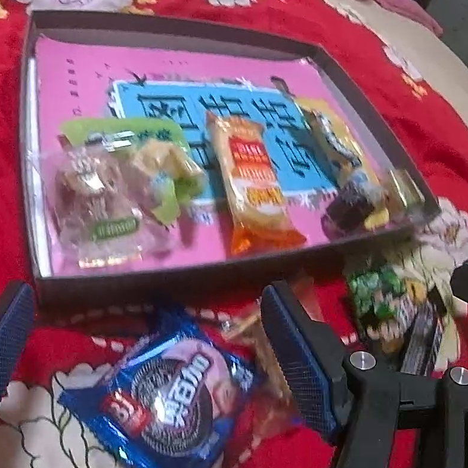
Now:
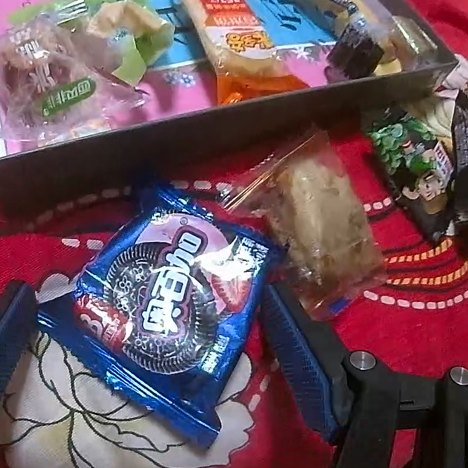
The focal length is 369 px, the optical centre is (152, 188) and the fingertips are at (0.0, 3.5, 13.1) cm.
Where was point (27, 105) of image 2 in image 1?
[80, 229]
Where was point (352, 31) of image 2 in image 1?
[351, 189]
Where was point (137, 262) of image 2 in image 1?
[160, 371]
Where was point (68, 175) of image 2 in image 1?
[103, 290]
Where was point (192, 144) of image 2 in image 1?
[205, 280]
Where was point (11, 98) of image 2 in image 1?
[64, 215]
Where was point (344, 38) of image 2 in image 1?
[344, 194]
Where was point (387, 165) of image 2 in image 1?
[358, 309]
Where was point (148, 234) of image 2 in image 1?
[170, 351]
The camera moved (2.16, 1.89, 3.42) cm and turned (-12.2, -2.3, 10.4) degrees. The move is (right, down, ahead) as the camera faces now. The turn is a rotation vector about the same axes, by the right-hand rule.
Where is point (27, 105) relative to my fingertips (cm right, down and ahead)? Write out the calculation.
Same point in image 1: (80, 229)
Lens distortion: too large to triangulate
Estimated depth ≈ 13.2 cm
Right of the camera ≈ -4.8 cm
Down from the camera ≈ -3.2 cm
From the fingertips = (right, down, depth) − fingertips = (-4.8, -3.2, 13.2) − (0.0, 3.5, 13.1) = (-4.8, -6.7, 0.1) cm
Would the fingertips close on that exact spot? no
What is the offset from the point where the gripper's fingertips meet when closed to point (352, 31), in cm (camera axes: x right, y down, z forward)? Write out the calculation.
Same point in image 1: (351, 189)
Lens distortion: too large to triangulate
Estimated depth ≈ 17.1 cm
Right of the camera ≈ 11.2 cm
Down from the camera ≈ -8.8 cm
From the fingertips = (right, down, depth) − fingertips = (11.2, -8.8, 17.1) − (0.0, 3.5, 13.1) = (11.2, -12.3, 4.0) cm
Would the fingertips close on that exact spot? no
